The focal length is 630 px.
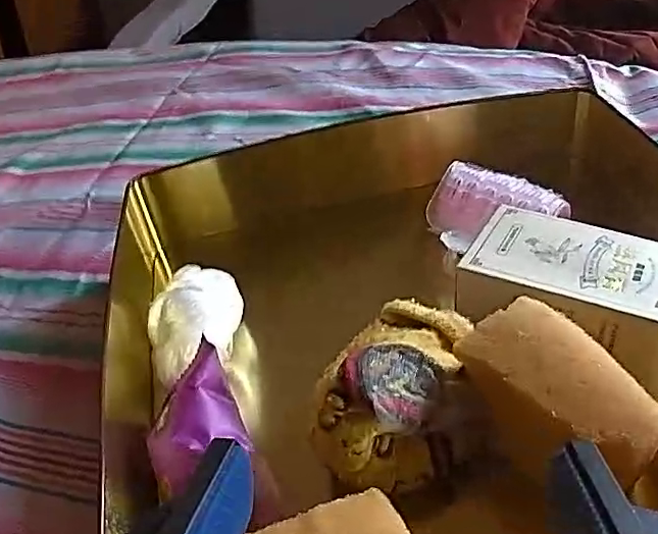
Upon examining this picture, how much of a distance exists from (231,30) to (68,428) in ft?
3.142

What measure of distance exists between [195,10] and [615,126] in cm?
67.7

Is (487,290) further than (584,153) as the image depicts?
No

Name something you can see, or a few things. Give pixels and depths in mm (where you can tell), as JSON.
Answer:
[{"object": "knitted ball", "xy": [395, 392], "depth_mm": 200}, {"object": "pink roller", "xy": [497, 194]}, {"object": "purple packet", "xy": [201, 433]}, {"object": "white carton", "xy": [584, 275], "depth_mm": 231}, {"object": "gold tin box", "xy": [313, 173], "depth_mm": 360}]

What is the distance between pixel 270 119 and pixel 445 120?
0.162m

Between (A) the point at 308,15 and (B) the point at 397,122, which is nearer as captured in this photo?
(B) the point at 397,122

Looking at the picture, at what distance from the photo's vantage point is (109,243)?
382 millimetres

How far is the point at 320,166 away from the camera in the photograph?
1.172 ft

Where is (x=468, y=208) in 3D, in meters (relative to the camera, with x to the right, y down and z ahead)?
(0.071, -0.030, 0.313)

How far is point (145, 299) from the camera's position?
0.998ft

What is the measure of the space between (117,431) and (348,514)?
0.309 feet

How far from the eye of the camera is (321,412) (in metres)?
0.203

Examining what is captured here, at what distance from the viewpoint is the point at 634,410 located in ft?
0.557

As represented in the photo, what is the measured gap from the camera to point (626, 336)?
216 millimetres

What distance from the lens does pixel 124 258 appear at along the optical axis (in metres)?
0.290

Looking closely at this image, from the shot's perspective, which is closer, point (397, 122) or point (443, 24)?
point (397, 122)

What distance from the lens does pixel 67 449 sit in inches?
10.52

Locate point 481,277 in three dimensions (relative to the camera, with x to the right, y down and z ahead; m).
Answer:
(0.060, 0.004, 0.242)
